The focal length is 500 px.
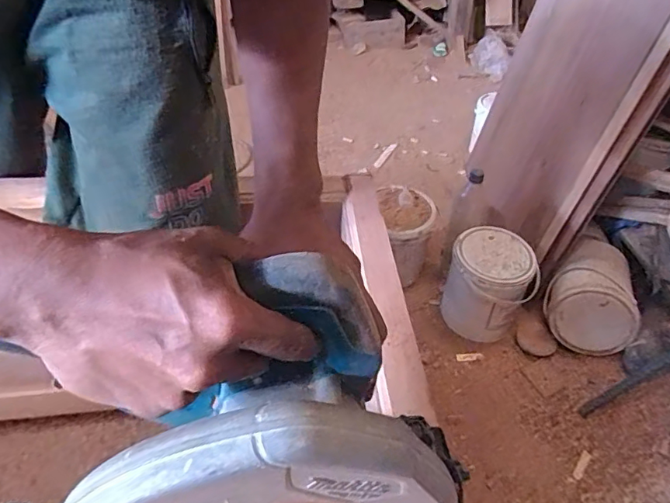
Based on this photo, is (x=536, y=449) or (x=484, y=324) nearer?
(x=536, y=449)

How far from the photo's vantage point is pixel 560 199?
110.7cm

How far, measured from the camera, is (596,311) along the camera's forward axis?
1.045 metres

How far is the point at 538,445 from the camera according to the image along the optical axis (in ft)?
3.231

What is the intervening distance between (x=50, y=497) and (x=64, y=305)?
0.876 meters

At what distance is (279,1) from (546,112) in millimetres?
1043

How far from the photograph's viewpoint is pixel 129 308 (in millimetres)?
237

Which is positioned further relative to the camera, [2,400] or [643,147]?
[643,147]

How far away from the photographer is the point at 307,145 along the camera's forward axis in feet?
1.258

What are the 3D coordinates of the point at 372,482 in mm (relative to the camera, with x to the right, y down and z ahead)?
(19, 105, 241)

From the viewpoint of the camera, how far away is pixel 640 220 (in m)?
1.147

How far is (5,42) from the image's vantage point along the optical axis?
47.7 cm

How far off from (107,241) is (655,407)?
43.70 inches

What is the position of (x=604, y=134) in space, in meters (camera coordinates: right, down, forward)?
(0.568, -0.246, 0.973)

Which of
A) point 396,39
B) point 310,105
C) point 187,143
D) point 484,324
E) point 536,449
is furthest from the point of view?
point 396,39

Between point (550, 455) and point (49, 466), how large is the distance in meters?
0.906

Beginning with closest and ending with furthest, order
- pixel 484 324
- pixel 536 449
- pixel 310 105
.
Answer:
pixel 310 105 → pixel 536 449 → pixel 484 324

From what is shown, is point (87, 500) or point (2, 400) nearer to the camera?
point (87, 500)

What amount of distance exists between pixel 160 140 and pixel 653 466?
1.031 metres

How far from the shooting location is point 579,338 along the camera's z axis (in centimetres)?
108.2

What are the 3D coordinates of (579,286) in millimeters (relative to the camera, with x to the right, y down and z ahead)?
(542, 75, 1059)

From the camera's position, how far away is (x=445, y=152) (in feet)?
6.118

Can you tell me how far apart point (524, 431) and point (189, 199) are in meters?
0.819
